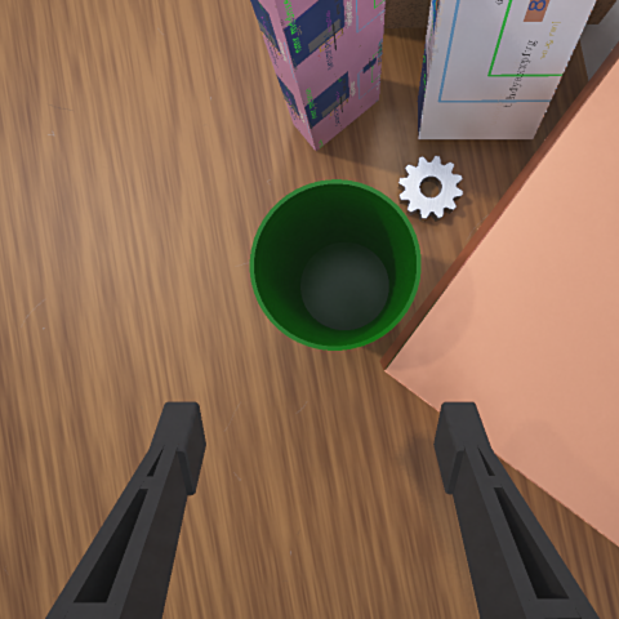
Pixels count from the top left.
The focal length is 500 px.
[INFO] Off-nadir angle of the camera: 7 deg
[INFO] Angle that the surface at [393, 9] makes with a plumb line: 0 deg
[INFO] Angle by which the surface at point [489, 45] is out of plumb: 21 deg
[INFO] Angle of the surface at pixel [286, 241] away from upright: 3 deg
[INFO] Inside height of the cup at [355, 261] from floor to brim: 8.4 centimetres
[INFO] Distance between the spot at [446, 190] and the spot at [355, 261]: 5.5 centimetres
